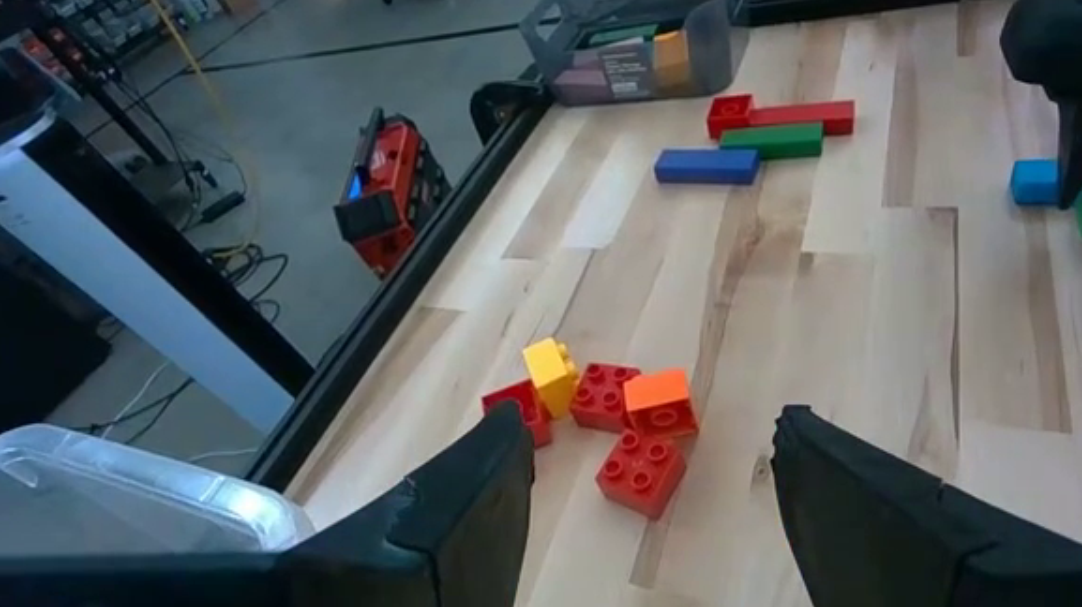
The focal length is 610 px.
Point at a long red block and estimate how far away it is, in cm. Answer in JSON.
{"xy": [642, 471], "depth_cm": 28.8}
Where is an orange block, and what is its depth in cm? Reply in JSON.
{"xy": [659, 405], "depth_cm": 30.3}
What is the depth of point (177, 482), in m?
0.186
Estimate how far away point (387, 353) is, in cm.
43.2
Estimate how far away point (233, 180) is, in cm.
285.9
